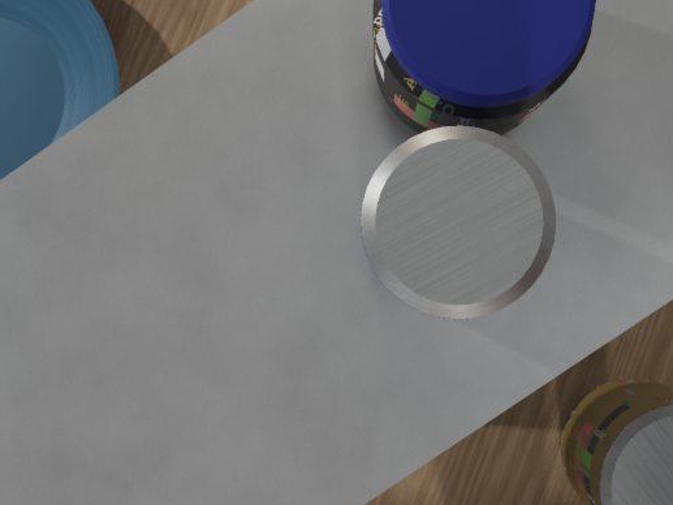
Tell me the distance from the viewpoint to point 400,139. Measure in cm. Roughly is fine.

44

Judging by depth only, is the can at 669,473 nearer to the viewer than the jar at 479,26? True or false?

false

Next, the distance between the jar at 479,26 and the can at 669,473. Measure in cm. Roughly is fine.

24

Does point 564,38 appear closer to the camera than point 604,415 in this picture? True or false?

true

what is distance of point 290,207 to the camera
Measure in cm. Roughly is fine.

44

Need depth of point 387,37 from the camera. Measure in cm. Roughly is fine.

34

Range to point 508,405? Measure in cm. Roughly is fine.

44

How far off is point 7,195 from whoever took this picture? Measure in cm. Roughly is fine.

44

